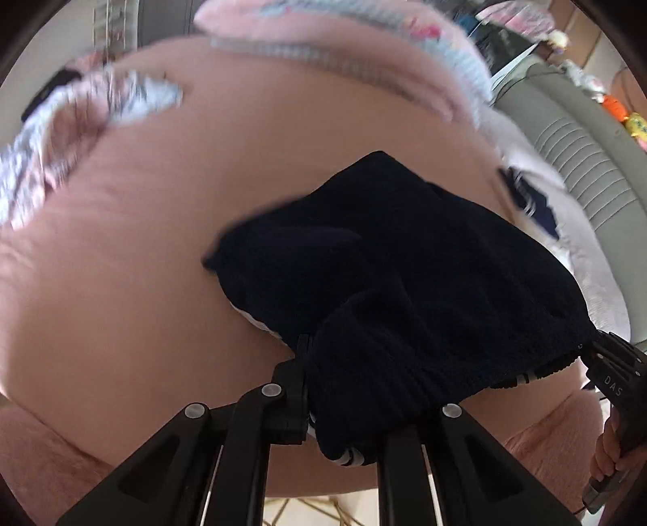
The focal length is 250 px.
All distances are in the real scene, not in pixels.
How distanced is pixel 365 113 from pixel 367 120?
0.041 metres

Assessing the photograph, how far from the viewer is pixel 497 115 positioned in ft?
2.616

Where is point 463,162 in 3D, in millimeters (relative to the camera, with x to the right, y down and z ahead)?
(309, -243, 435)

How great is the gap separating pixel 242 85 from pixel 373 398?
0.559m

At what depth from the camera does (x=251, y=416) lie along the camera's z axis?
6.4 centimetres

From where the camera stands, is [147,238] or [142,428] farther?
[147,238]

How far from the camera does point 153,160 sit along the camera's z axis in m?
0.237

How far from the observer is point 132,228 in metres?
0.189

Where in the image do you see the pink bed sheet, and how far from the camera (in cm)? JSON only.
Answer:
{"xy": [121, 251], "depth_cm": 17.6}

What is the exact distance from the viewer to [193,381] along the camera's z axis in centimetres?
14.7

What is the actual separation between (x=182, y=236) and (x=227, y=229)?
0.044 meters

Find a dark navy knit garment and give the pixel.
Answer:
(387, 259)

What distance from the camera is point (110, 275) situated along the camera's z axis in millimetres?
163

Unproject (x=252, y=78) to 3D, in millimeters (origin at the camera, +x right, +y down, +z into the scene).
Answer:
(-152, -437, 413)

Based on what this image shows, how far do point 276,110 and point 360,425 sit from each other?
43.3 centimetres

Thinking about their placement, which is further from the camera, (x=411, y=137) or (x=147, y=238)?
(x=411, y=137)

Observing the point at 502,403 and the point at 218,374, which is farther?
the point at 502,403

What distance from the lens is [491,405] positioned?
189mm

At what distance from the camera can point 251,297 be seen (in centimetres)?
16.6
